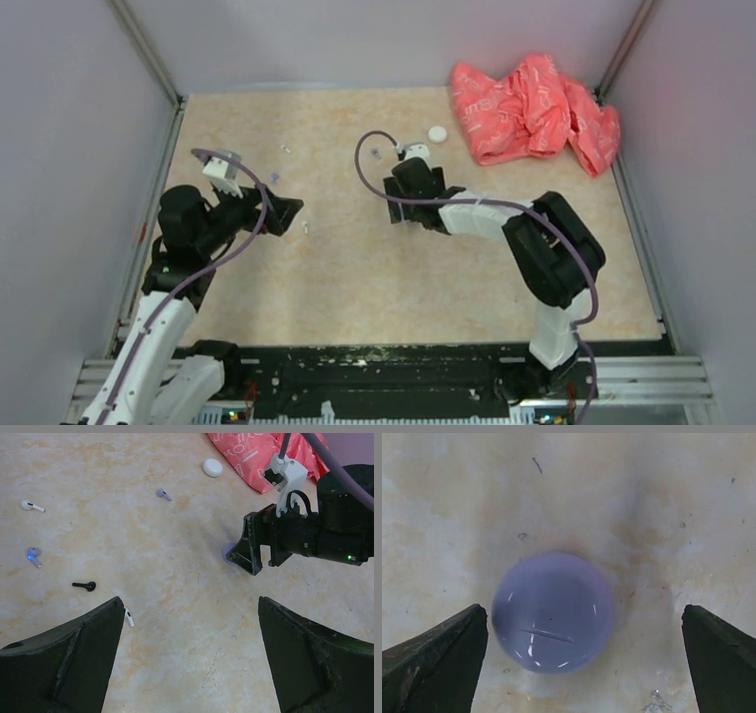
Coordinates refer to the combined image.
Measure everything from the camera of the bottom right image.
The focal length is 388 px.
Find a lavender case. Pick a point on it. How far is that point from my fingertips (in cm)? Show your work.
Where the fingertips would meet: at (587, 611), depth ≈ 14.9 cm
Lavender case: at (554, 611), depth ≈ 14.7 cm
Ahead = object depth - fingertip depth = 14.7 - 14.9 = -0.2 cm
Right of the fingertips ≈ -1.3 cm
Down from the fingertips ≈ 0.0 cm
Total distance = sqrt(ahead^2 + right^2 + down^2) = sqrt((-0.2)^2 + (-1.3)^2 + 0.0^2) = 1.3 cm
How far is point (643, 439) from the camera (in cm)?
16.3
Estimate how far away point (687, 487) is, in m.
0.165
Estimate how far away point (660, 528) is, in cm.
16.6
